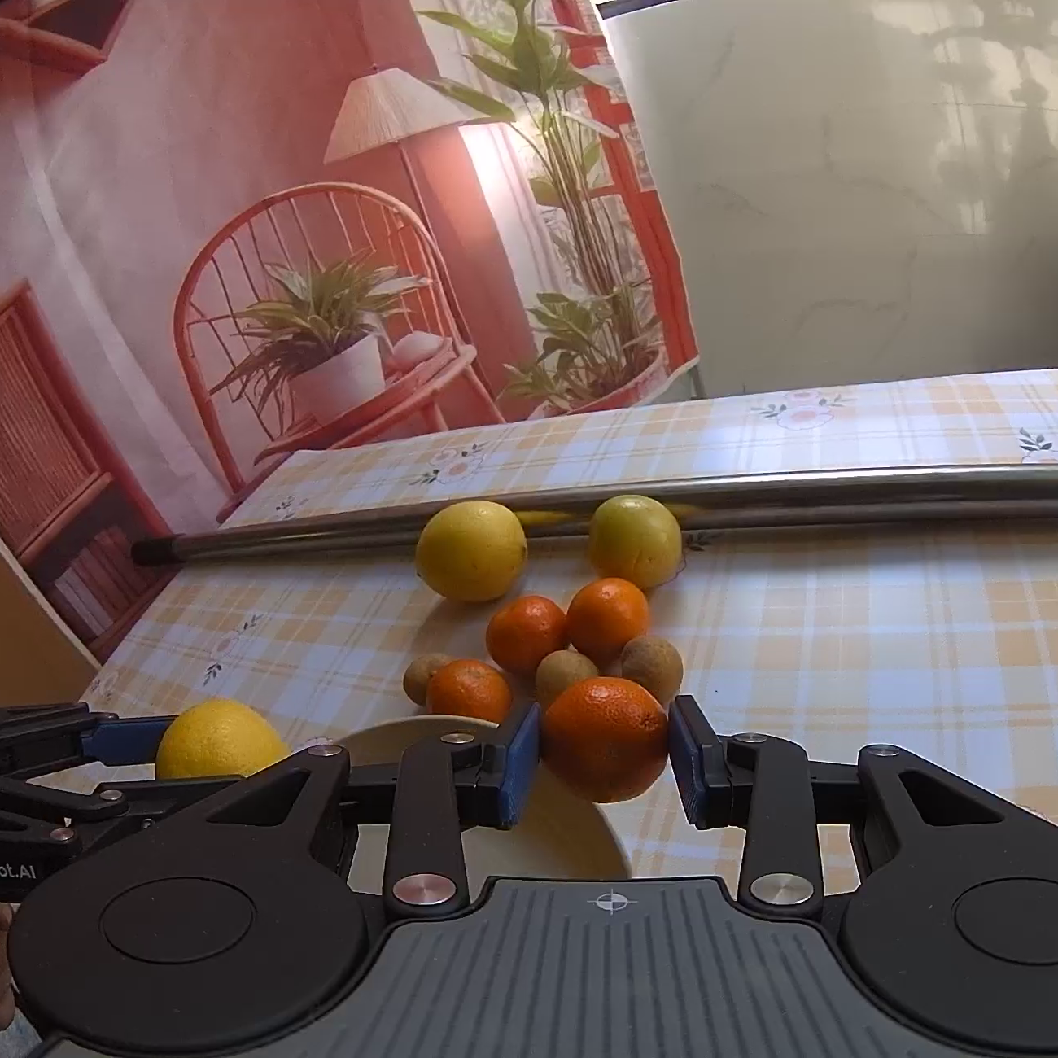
<question>If a strip of tape covers one side edge of the picture far enough to hide the small brown fruit @ 653,662 but not the yellow-green fruit @ 471,548, which edge is it on: left or right?</question>
<answer>right</answer>
<question>With image x growing to the right, if the target is the small brown fruit @ 653,662 and the gripper is at the yellow-green fruit @ 471,548, is the error (target x minus gripper x) positive or negative?</question>
<answer>positive</answer>
